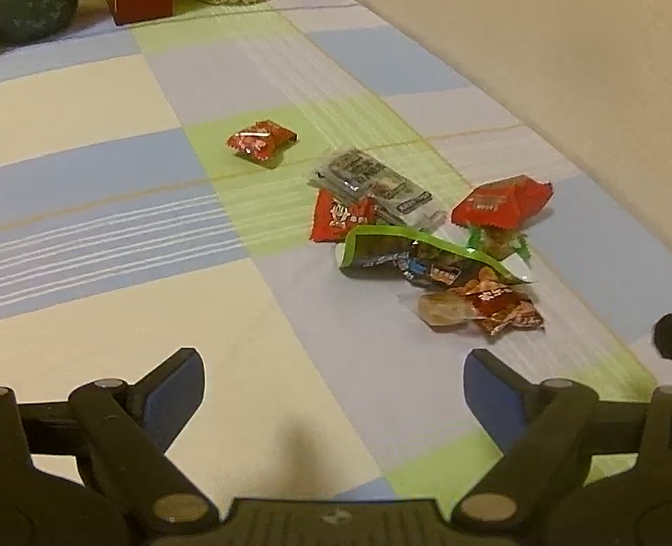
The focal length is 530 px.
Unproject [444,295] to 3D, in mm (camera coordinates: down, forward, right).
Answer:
(13, 284, 59)

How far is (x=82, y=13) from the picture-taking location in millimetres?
514

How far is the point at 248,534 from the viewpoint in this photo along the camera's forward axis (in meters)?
0.058

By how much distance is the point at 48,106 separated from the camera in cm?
38.7

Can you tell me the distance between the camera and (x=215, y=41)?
19.42 inches

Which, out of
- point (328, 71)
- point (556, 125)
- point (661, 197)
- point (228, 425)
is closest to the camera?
point (228, 425)

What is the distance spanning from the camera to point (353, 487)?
0.220 meters

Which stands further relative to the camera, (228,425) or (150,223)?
(150,223)

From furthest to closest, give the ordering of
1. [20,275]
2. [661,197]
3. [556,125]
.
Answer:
[556,125], [661,197], [20,275]

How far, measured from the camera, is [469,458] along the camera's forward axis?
235 mm

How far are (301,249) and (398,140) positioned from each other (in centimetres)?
14.9

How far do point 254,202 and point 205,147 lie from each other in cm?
7.2

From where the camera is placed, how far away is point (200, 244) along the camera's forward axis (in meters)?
0.307

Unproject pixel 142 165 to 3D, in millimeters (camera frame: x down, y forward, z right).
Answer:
(-74, 348, -137)

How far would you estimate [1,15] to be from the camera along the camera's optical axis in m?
0.418

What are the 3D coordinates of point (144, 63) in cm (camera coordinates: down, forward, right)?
(-19.5, 44.6, -18.1)

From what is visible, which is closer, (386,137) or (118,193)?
(118,193)

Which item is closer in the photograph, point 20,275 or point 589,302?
point 20,275

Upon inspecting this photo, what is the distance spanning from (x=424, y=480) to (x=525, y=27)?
0.397 m

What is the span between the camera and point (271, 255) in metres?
0.308

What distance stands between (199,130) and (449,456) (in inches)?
11.52

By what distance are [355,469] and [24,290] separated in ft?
0.672

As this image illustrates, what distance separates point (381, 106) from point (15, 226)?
1.014ft
